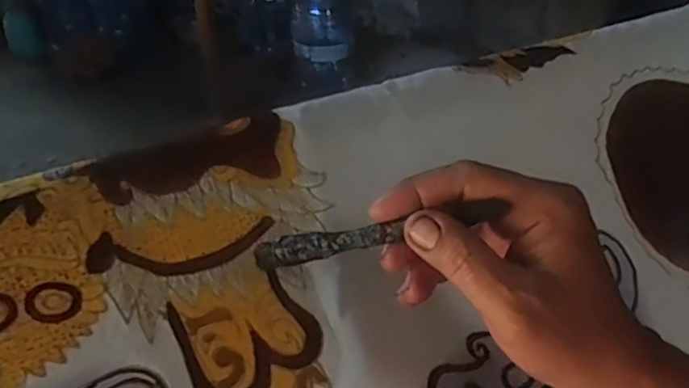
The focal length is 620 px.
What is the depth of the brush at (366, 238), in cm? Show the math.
Edges: (255, 257), (508, 207)
Real size across the view ≈ 13.6 cm
Size in the image = sqrt((508 - 255)^2 + (257 - 207)^2) = 258 px
Distance = focal length * real size / size in the image = 620 * 13.6 / 258 = 32.7 cm
